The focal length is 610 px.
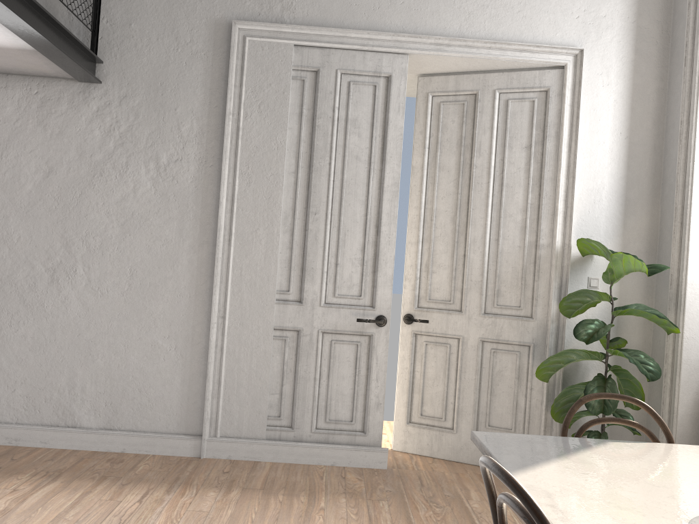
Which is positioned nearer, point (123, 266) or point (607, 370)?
point (607, 370)

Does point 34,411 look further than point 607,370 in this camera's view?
Yes

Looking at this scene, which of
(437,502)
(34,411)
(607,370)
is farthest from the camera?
(34,411)

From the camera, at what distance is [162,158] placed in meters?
4.07

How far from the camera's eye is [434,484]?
3835 millimetres

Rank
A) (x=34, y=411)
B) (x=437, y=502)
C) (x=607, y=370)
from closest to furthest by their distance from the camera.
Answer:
(x=437, y=502) → (x=607, y=370) → (x=34, y=411)

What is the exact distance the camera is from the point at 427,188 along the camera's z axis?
4.50 meters

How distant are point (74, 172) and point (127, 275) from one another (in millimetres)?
778

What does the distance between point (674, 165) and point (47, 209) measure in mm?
4182

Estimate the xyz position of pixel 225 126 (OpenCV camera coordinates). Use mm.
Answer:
(-825, -937, 4030)

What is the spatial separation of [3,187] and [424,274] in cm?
297

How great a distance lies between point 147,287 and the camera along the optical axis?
406 centimetres

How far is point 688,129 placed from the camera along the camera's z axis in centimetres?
386

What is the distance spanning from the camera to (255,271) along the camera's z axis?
408 centimetres

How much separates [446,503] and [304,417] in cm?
110

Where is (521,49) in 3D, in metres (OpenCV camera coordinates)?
(1.17, -1.48, 4.11)

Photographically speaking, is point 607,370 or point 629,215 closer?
point 607,370

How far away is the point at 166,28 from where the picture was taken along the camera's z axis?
408 centimetres

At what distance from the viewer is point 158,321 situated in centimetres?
406

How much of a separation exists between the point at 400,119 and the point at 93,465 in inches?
117

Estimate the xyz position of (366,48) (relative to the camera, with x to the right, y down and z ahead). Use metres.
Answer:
(0.12, -1.48, 4.11)

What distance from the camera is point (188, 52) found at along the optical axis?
408 centimetres

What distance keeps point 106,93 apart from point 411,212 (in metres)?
2.28
